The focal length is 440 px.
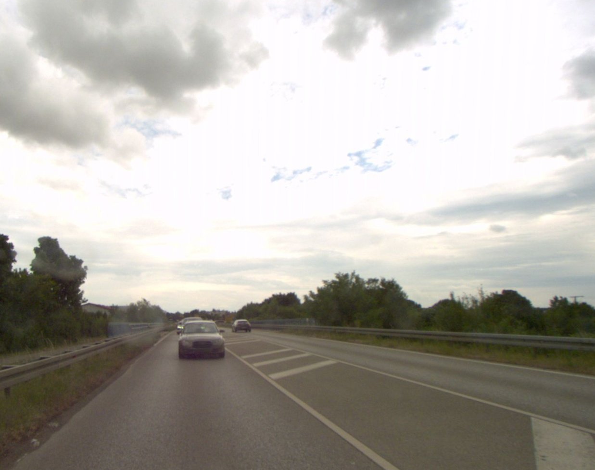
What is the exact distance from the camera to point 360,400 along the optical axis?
8393mm

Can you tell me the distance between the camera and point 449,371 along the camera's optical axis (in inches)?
497

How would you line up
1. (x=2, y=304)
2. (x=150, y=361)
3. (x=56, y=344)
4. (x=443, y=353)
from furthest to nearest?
1. (x=56, y=344)
2. (x=2, y=304)
3. (x=443, y=353)
4. (x=150, y=361)

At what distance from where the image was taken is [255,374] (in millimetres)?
11876

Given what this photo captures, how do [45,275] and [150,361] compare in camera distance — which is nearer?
[150,361]

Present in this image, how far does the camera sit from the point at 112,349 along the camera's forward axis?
47.7 feet

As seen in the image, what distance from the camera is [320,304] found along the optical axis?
3897cm

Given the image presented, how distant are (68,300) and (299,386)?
24.1 metres

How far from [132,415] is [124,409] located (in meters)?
0.55

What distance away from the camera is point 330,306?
36.9m

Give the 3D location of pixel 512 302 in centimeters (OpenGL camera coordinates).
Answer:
(3620, -1287, -8915)

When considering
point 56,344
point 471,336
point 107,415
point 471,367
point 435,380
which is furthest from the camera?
point 56,344

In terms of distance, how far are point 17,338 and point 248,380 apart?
655 inches

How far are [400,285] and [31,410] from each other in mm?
34545

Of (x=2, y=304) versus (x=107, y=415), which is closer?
(x=107, y=415)

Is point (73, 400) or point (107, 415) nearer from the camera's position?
point (107, 415)

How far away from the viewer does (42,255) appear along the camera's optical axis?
26.5m

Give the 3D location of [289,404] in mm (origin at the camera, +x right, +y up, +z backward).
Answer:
(-131, -3084, -7921)

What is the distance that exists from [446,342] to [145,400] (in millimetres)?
12567

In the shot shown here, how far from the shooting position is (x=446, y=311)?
21.1 m

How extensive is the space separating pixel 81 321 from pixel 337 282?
20998 millimetres

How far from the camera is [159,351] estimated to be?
19851 mm

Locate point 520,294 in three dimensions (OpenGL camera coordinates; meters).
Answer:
(38.02, -11.54, -90.98)
